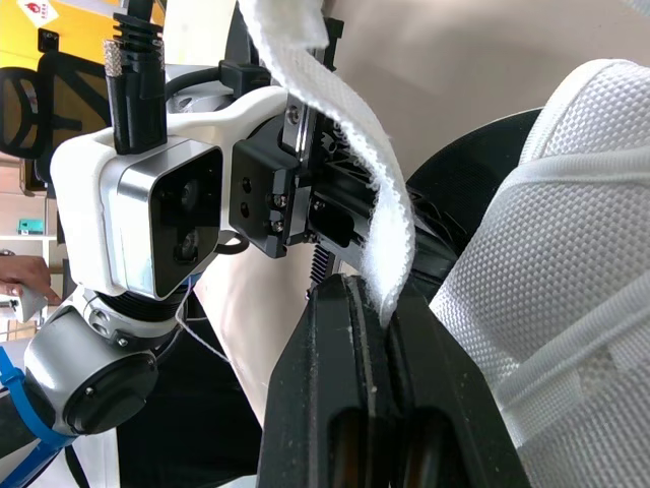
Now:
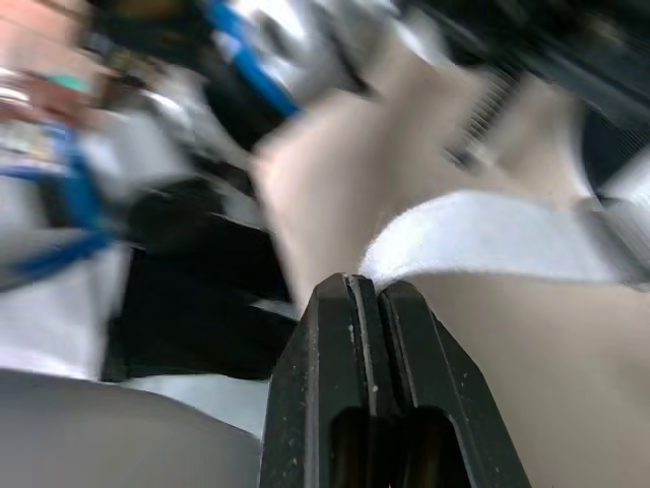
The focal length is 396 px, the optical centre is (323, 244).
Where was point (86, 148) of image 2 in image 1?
[20, 359]
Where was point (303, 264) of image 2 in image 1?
[252, 382]
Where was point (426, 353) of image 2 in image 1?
on the gripper
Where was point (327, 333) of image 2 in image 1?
on the gripper
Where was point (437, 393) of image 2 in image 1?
on the gripper
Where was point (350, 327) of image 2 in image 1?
on the gripper
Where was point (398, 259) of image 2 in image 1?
moved
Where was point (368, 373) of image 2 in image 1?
on the gripper
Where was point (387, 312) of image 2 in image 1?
on the gripper
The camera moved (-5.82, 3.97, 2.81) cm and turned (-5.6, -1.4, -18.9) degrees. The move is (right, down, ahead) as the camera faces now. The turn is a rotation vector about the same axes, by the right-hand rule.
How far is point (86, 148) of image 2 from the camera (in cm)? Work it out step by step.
In image 1: (20, 359)
Lens distortion: small
Without the rotation = (20, 359) rotated by (5.6, 1.4, 18.9) degrees = (24, 218)
Disparity in y = 218 - 148 = 70 px
Pixels from centre = 218 - 244 = -26 px
Depth = (focal length * move down - pixels from centre * move ahead) / disparity = (396 * 3.97 - (-26) * 2.81) / 70 = (1572.12 - (-73.06)) / 70 = 1645.18 / 70 = 23.5 cm
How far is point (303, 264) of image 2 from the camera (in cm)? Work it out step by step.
In image 1: (252, 382)
Lens distortion: small
Without the rotation = (252, 382) rotated by (5.6, 1.4, 18.9) degrees = (230, 312)
Disparity in x = 230 - 303 = -73 px
Pixels from centre = 230 - 323 = -93 px
Depth = (focal length * move right - pixels from centre * move ahead) / disparity = (396 * (-5.82) - (-93) * 2.81) / (-73) = (-2304.72 - (-261.33)) / (-73) = -2043.39 / (-73) = 28.0 cm
